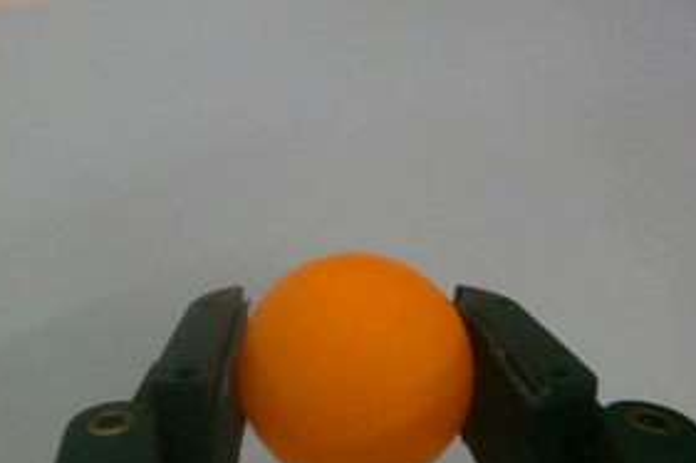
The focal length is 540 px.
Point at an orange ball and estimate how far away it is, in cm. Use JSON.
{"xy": [352, 380], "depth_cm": 7.0}
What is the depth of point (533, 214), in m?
0.245
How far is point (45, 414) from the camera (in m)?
0.158
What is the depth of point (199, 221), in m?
0.206
